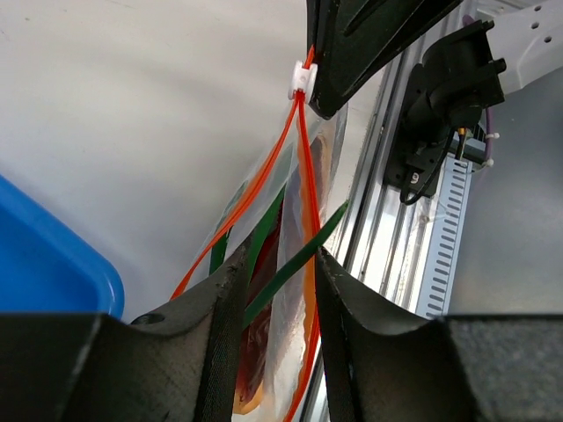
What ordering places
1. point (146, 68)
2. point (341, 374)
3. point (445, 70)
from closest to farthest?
point (341, 374)
point (445, 70)
point (146, 68)

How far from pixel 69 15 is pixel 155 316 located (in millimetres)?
551

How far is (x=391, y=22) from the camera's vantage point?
150mm

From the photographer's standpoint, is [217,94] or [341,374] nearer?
[341,374]

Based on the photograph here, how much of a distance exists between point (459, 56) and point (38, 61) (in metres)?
0.51

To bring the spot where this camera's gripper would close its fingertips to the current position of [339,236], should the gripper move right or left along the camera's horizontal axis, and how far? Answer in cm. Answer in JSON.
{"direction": "right", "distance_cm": 6.9}

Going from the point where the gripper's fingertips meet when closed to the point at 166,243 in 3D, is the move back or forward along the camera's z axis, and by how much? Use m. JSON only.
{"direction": "forward", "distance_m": 0.245}

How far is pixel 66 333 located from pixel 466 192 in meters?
0.51

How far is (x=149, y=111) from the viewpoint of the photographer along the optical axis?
1.435ft

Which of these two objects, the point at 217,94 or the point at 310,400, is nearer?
the point at 310,400

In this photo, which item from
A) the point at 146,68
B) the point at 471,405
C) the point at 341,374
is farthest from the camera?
the point at 146,68

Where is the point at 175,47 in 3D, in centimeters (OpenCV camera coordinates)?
(-15.0, -22.9, 46.9)

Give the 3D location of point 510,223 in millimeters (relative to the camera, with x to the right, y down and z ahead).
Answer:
(304, 13, 458)

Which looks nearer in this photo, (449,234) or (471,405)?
(471,405)

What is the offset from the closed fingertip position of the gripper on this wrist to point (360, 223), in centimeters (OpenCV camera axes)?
(9.7, -0.5, 28.3)

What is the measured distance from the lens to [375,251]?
423mm

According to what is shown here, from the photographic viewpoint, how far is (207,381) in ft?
0.24

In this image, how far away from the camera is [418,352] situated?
0.04 m

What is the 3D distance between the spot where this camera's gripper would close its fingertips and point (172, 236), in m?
0.28

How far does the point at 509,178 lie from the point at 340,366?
50.3cm

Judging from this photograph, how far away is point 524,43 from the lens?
1.038ft

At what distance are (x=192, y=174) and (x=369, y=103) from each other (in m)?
0.27

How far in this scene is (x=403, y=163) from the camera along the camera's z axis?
1.485 ft

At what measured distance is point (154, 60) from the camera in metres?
0.46

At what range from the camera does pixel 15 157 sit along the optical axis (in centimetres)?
40.0

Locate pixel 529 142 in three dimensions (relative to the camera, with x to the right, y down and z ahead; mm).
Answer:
(358, -104, 498)

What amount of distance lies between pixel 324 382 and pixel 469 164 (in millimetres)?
347
